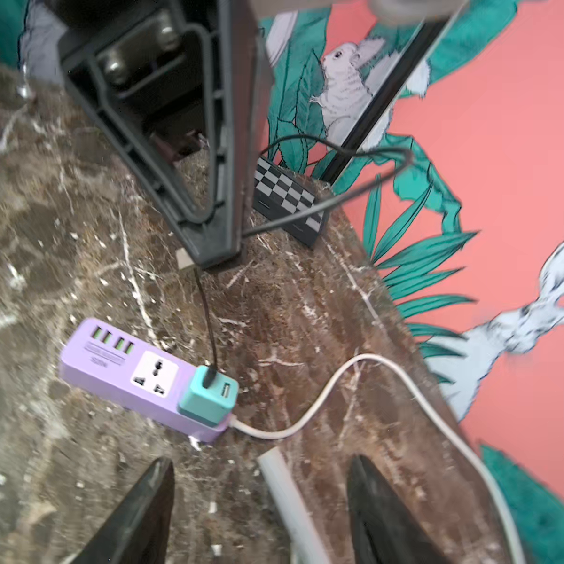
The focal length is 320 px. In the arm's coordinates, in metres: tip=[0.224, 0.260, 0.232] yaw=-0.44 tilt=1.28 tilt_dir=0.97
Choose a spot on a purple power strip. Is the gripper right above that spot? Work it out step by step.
Purple power strip: at (124, 365)
Where the gripper would land: (115, 559)
Error right in the image ≈ -0.038 m, ignoring height (the point only appears right of the landing spot because of the viewpoint)
Error up in the image ≈ 0.123 m
Image right, in the arm's axes = (cos(yaw), sin(yaw)) = (cos(-0.44), sin(-0.44)) = (0.905, -0.426)
Image up, in the arm's axes = (-sin(yaw), cos(yaw)) = (0.426, 0.905)
Move = error right × image right + error up × image up = -0.038 × (0.905, -0.426) + 0.123 × (0.426, 0.905) = (0.018, 0.128) m
Target = tip + move = (0.224, 0.260) + (0.018, 0.128) = (0.242, 0.388) m
Length of the move = √(0.018² + 0.128²) = 0.129 m
Lined up (within 0.02 m)? 0.129 ≥ 0.02, so no
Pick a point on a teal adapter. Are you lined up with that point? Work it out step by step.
Teal adapter: at (208, 395)
Where the gripper would land: (115, 559)
Error right in the image ≈ 0.030 m
Error up in the image ≈ 0.091 m
Image right, in the arm's axes = (cos(yaw), sin(yaw)) = (cos(-0.44), sin(-0.44)) = (0.905, -0.426)
Image up, in the arm's axes = (-sin(yaw), cos(yaw)) = (0.426, 0.905)
Move = error right × image right + error up × image up = 0.030 × (0.905, -0.426) + 0.091 × (0.426, 0.905) = (0.066, 0.070) m
Target = tip + move = (0.224, 0.260) + (0.066, 0.070) = (0.290, 0.330) m
Length of the move = √(0.066² + 0.070²) = 0.096 m
Lined up (within 0.02 m)? 0.096 ≥ 0.02, so no
